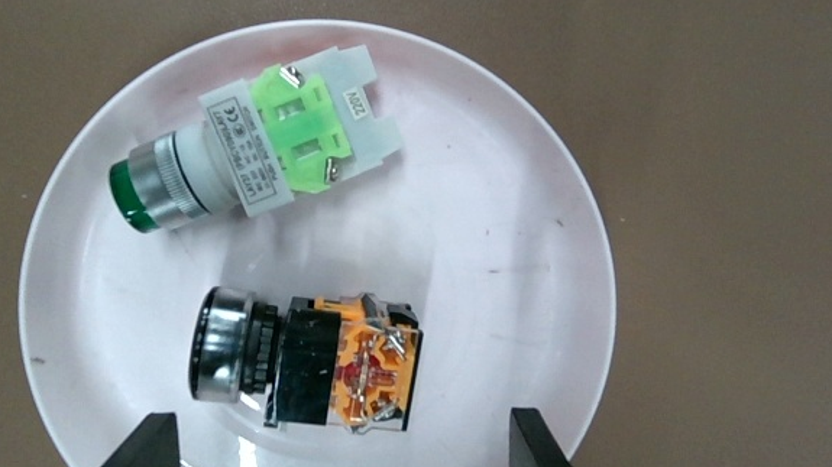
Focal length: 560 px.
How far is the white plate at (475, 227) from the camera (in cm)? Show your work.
True size: about 18.1 cm
Edges: (20, 286), (612, 286)
Apparent size = 612 - 20 = 592 px
Distance from the camera = focal length * true size / apparent size = 560 * 18.1 / 592 = 17.1 cm
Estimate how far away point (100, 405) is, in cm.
18.5
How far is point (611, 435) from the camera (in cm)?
20.2
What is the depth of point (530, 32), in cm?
18.3
